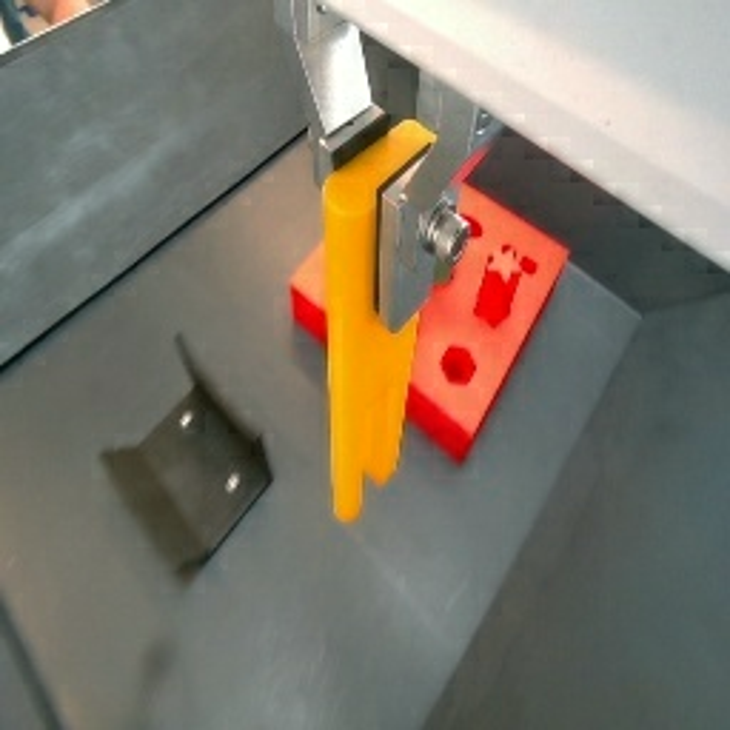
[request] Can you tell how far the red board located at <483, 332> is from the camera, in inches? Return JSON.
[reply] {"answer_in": 18.1}
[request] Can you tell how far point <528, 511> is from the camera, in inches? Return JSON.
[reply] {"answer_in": 17.0}
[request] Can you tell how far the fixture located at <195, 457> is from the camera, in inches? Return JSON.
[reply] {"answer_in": 17.4}
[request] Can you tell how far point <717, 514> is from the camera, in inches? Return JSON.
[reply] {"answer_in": 12.6}
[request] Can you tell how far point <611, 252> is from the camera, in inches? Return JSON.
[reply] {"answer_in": 21.1}
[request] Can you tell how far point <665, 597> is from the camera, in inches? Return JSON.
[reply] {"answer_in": 12.0}
